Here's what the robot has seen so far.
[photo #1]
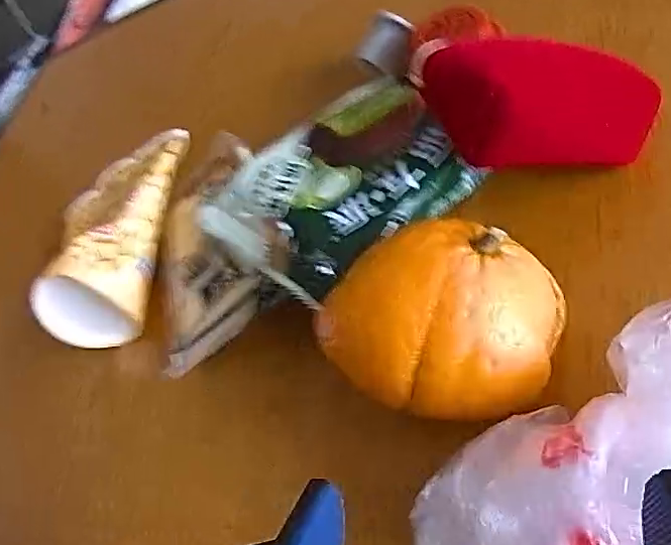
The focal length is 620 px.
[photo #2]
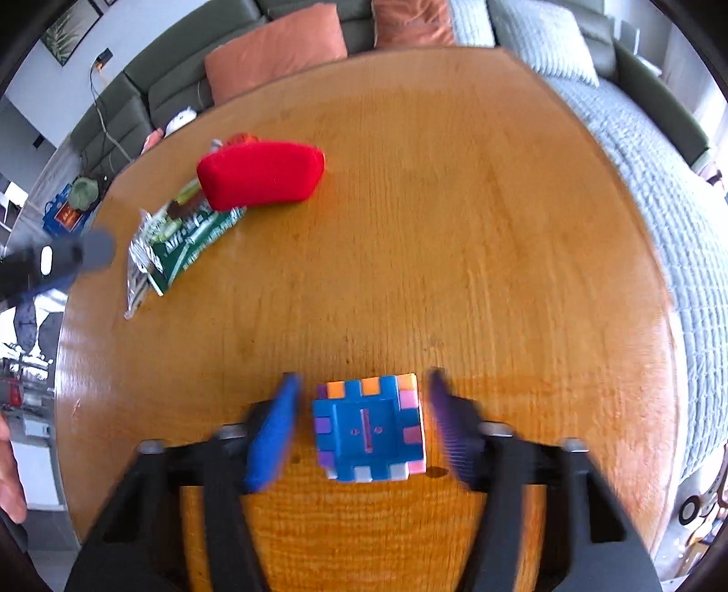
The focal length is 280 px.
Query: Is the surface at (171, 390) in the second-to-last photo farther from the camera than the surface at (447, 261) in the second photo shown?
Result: yes
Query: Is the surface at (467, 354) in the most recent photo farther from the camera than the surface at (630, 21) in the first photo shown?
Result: no
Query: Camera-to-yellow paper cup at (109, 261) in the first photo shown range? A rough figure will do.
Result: 25 cm
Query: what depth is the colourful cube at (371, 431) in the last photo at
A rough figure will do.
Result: 9 cm
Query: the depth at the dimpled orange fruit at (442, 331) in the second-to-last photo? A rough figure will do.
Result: 16 cm
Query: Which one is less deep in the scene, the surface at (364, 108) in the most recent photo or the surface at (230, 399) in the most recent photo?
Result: the surface at (230, 399) in the most recent photo
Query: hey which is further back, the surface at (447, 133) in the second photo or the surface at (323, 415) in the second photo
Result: the surface at (447, 133) in the second photo
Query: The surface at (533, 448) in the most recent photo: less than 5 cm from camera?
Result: no
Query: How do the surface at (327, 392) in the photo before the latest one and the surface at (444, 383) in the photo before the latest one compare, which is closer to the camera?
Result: the surface at (444, 383) in the photo before the latest one
